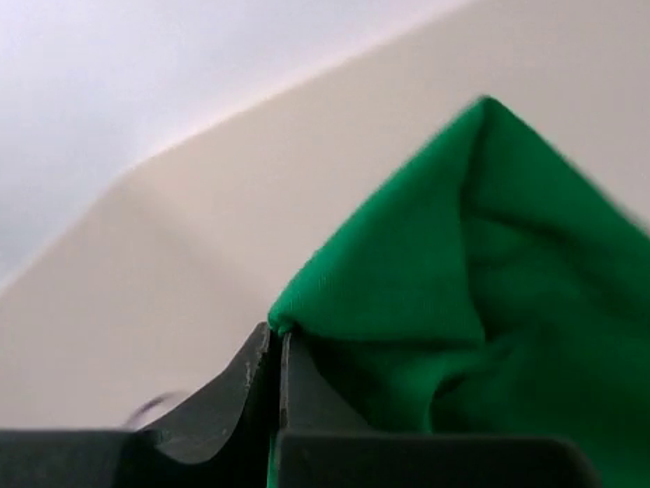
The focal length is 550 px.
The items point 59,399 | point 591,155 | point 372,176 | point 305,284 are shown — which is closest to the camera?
point 305,284

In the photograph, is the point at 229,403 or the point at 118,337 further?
the point at 118,337

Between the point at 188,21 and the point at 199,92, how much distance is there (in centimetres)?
10.2

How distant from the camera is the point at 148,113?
33.02 inches

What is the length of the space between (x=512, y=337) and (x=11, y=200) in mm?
1274

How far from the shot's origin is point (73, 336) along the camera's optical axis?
847 millimetres

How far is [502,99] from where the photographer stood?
0.514 meters

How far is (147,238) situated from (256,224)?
21.3 cm

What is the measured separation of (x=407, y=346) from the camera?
0.149 meters

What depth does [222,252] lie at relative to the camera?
1.018 m

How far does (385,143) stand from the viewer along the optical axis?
2.070ft

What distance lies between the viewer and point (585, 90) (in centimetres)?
47.0

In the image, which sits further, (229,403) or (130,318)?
(130,318)

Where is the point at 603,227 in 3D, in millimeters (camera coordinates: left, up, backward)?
(-86, 5, -172)

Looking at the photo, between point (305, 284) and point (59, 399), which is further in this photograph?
point (59, 399)

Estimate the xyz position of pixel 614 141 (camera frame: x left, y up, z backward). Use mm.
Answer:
(-252, 89, -489)

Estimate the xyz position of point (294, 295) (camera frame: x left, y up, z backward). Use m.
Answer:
(0.008, -0.013, -0.136)

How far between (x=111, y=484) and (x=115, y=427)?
3.137 ft

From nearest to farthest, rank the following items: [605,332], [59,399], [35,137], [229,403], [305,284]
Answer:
1. [229,403]
2. [305,284]
3. [605,332]
4. [59,399]
5. [35,137]

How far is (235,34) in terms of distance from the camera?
0.672 meters

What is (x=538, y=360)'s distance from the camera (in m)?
0.170

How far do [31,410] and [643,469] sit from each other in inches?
33.25

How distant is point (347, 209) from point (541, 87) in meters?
0.316
